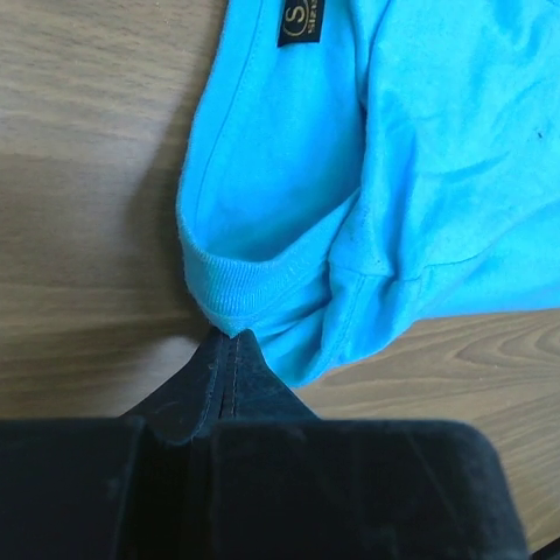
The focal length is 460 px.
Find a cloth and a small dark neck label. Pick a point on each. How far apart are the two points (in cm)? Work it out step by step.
Cloth: pixel (406, 168), depth ≈ 18.0 cm
Small dark neck label: pixel (295, 22), depth ≈ 15.1 cm
Gap in the image plane ≈ 6.2 cm
Depth gap = 18.0 - 15.1 = 2.9 cm
Distance = sqrt(gap in the image plane^2 + depth gap^2) = sqrt(6.2^2 + 2.9^2) = 6.8 cm
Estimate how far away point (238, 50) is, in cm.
14.7
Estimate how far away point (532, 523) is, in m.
0.360
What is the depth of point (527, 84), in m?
0.214
